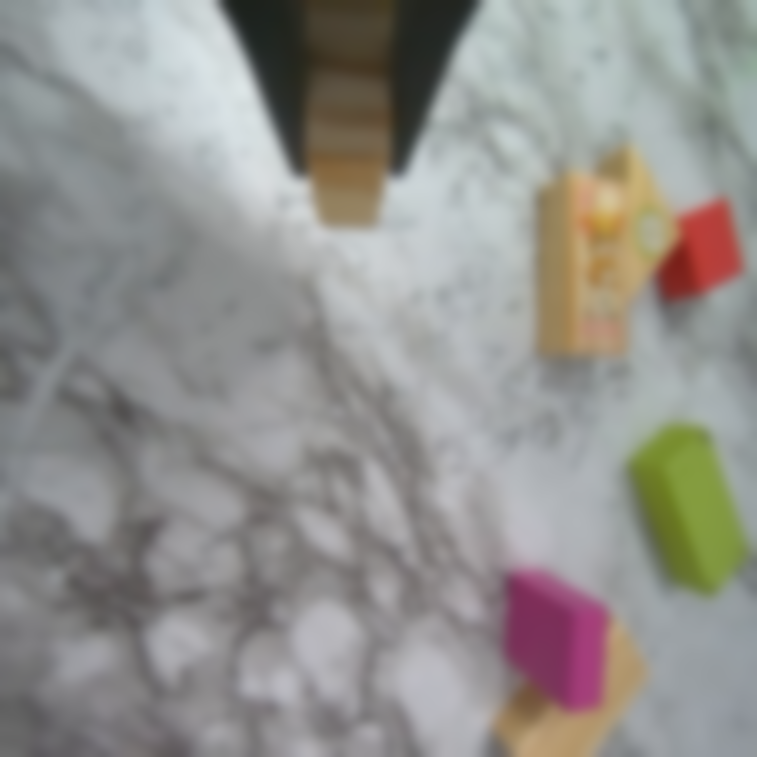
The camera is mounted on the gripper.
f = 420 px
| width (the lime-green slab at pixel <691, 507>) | 34 mm. |
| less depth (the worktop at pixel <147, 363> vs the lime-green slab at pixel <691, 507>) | The worktop. |
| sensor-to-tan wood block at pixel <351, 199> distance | 83 mm. |
